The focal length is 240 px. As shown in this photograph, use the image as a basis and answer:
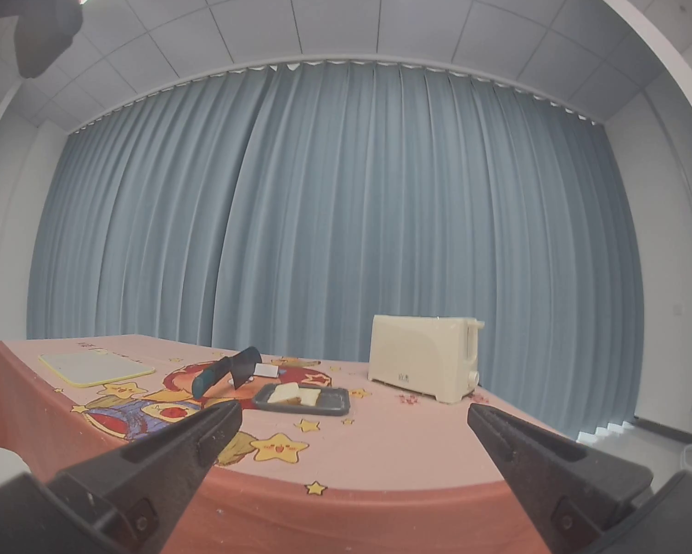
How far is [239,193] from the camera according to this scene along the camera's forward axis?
1366mm

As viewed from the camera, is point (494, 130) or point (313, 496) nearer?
point (313, 496)

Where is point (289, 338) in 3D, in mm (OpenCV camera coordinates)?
(-310, 330, 1252)

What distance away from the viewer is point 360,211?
53.07 inches

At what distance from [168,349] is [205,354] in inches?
5.35

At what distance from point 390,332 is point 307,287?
2.790 feet

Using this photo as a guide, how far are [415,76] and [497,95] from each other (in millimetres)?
702

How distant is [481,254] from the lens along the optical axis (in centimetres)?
128.9

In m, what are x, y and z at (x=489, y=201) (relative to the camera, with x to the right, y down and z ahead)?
(0.898, -0.488, 1.330)

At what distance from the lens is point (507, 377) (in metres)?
1.166

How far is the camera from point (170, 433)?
0.176ft

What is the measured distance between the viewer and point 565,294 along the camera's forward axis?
3.965 ft

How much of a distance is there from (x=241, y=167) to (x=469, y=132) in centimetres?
155.3

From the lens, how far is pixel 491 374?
1179mm

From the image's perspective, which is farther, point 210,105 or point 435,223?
point 210,105

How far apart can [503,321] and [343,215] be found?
3.716 feet

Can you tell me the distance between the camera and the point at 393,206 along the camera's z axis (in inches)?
52.85

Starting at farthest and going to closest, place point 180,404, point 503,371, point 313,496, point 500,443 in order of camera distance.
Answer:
point 503,371 > point 180,404 > point 313,496 > point 500,443

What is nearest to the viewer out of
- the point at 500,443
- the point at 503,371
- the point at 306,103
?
the point at 500,443

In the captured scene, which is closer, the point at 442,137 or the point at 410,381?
the point at 410,381

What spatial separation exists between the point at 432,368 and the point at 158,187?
2065mm

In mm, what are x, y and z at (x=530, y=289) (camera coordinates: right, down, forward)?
(1139, 64, 1236)

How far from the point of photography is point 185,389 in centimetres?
36.2
